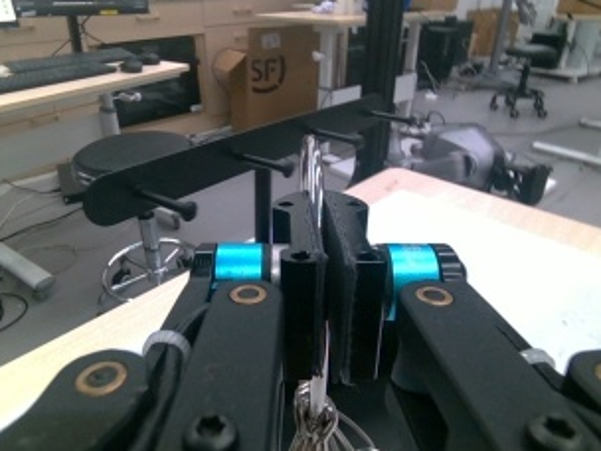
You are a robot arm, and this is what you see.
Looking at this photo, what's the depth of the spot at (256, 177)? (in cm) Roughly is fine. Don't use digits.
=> twenty-eight centimetres
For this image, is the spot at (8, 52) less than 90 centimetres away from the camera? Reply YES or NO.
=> NO
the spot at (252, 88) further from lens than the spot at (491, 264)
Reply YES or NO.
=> YES
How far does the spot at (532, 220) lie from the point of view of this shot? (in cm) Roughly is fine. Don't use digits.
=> fifty-eight centimetres
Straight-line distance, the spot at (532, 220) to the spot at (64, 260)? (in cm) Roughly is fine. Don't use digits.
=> one hundred fifty-five centimetres
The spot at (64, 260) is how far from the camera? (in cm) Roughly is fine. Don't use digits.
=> one hundred fifty-six centimetres
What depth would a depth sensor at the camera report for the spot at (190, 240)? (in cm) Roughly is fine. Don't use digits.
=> one hundred sixty-nine centimetres
